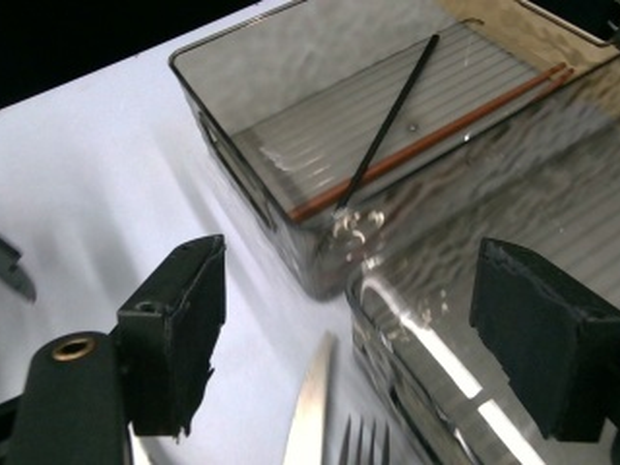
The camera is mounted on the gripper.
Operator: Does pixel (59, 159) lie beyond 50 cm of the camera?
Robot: No.
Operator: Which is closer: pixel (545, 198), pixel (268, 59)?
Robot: pixel (545, 198)
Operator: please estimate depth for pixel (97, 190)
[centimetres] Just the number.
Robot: 29.7
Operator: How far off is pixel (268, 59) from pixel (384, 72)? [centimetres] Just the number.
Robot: 9.9
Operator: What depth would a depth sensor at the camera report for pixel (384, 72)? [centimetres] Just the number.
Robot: 33.2
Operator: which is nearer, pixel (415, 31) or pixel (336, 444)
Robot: pixel (336, 444)
